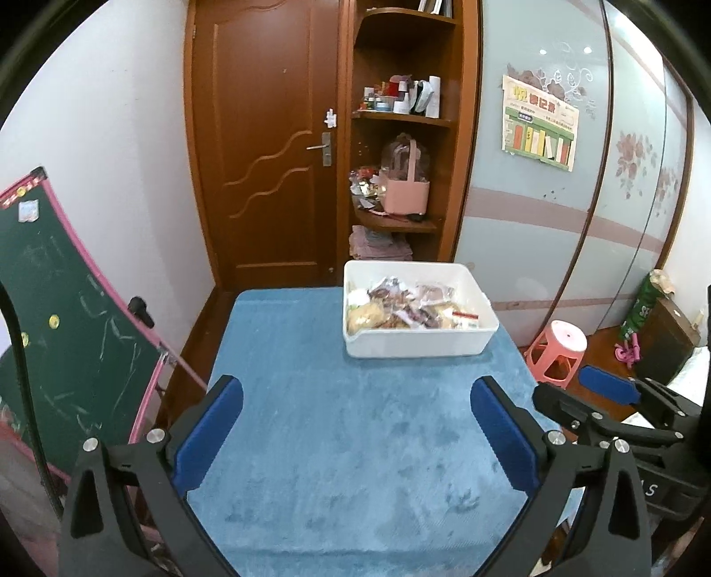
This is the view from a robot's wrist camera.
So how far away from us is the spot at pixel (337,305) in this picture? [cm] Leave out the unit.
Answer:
66.7
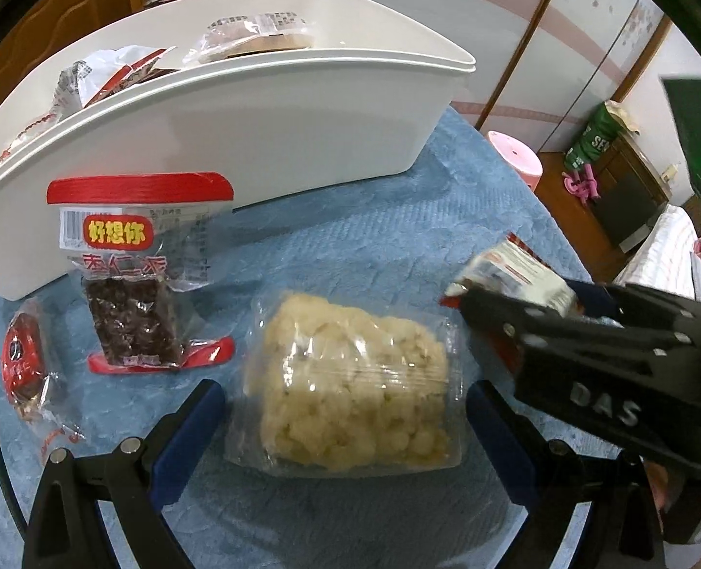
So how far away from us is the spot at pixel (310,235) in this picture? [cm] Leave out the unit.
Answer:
14.9
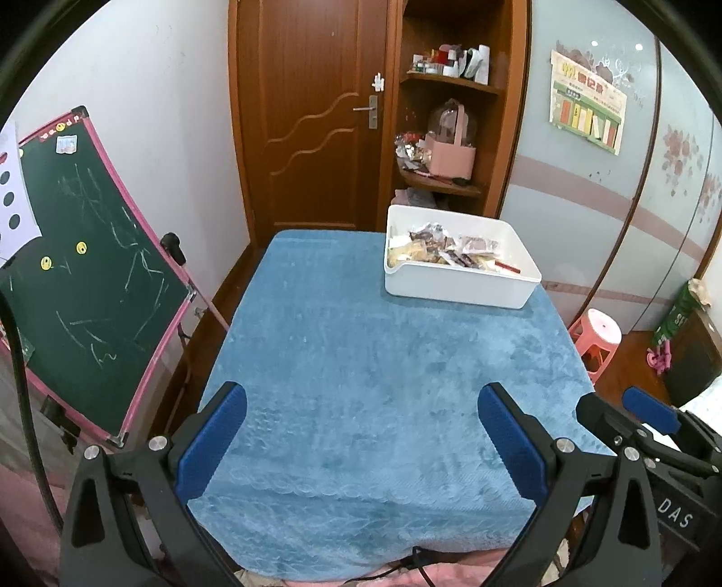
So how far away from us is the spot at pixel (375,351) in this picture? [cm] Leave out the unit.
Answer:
43.2
